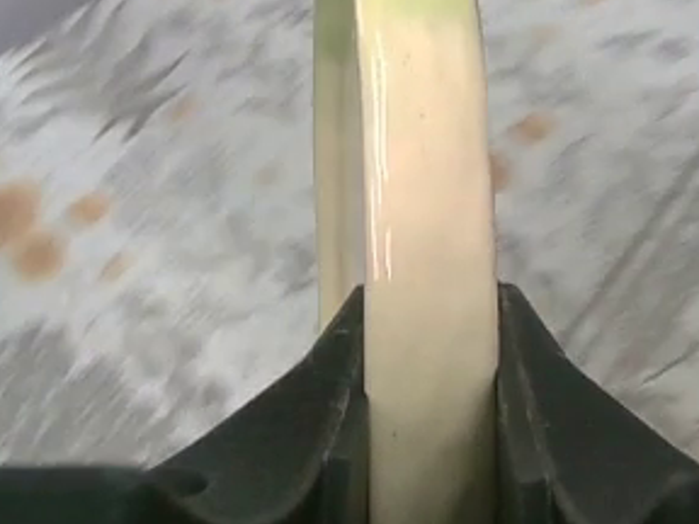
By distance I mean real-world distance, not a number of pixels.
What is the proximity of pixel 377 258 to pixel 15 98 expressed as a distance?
1.913ft

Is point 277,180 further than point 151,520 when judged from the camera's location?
Yes

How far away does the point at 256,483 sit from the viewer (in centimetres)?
7.7

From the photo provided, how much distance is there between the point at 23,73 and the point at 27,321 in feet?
0.592

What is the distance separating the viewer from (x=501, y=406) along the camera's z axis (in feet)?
0.319

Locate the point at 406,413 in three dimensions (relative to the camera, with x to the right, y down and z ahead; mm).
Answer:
(6, 16, 101)

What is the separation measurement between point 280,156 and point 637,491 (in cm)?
50.6

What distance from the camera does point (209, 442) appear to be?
0.090 meters

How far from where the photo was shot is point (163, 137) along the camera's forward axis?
59.3cm

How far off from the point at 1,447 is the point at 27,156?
0.601 feet

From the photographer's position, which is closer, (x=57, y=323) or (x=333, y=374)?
(x=333, y=374)

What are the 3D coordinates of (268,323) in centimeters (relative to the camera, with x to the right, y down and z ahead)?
(-4.2, 3.2, 52.2)

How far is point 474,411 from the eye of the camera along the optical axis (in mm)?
102

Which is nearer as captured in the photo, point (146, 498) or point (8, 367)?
point (146, 498)

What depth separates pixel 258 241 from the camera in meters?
0.547

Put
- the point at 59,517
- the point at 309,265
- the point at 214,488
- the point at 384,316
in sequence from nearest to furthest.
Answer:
the point at 59,517, the point at 214,488, the point at 384,316, the point at 309,265

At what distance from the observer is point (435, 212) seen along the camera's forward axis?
0.102m

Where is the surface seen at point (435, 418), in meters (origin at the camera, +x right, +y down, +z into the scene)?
(0.009, 0.016, 0.101)

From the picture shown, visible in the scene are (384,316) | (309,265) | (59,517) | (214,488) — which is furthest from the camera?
(309,265)

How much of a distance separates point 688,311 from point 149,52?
0.375 metres

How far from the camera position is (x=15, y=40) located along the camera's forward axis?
2.252 feet

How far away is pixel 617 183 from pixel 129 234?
0.918ft

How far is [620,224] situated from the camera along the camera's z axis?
0.502 m
